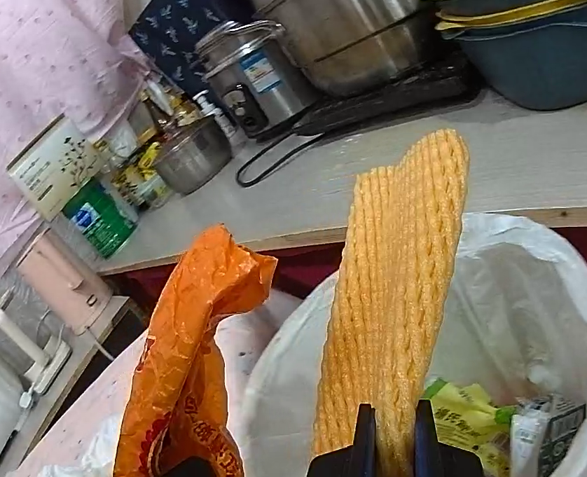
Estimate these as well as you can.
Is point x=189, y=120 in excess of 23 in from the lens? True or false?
True.
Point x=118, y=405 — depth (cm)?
~48.7 cm.
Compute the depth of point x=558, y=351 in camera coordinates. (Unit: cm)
~25.7 cm.
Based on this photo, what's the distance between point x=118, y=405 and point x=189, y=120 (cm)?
~92.3 cm.
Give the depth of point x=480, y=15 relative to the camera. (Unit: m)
~0.320 m.
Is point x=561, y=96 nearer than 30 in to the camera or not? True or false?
True.
